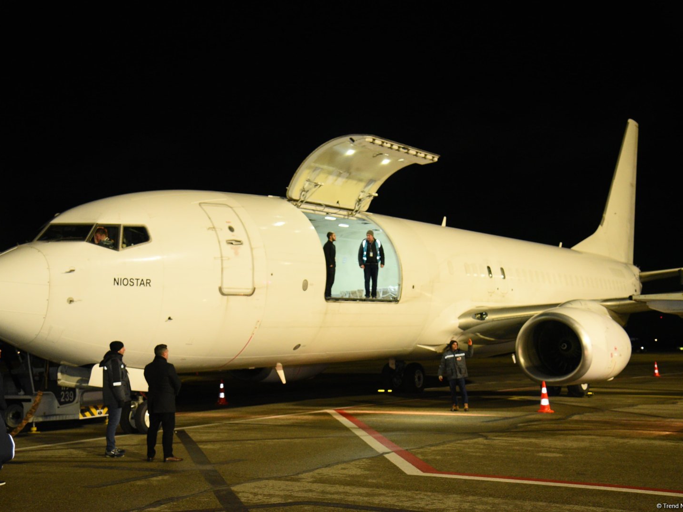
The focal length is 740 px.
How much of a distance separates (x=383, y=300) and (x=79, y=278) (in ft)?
18.2

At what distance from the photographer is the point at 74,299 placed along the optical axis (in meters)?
8.80

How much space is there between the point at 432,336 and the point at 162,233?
649 cm

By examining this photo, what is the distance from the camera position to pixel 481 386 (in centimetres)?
1878

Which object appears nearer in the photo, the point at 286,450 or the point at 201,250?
the point at 286,450

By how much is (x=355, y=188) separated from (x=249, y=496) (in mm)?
8104

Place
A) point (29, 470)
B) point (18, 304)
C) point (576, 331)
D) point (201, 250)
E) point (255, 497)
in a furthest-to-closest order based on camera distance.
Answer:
1. point (576, 331)
2. point (201, 250)
3. point (18, 304)
4. point (29, 470)
5. point (255, 497)

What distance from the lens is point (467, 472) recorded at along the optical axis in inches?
266

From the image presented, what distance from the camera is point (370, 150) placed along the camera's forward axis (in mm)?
12309

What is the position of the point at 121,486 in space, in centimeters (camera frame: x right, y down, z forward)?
(-189, 198, 633)

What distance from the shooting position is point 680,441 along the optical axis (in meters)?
8.66

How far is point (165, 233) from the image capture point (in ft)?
32.3

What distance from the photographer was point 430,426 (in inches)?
401

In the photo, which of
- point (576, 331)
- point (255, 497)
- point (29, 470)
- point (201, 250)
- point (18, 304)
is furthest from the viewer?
point (576, 331)

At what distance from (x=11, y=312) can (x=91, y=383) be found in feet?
4.53

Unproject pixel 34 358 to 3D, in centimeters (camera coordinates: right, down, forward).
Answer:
(-458, 153, 1102)

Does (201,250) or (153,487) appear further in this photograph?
(201,250)

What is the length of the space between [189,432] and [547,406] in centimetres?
584

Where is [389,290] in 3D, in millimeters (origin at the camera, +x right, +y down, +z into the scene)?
(838, 613, 13038)

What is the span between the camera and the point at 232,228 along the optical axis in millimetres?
10574

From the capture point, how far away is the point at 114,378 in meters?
7.97

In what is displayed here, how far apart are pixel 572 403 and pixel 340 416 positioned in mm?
4635

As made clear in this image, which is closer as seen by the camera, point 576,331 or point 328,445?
point 328,445
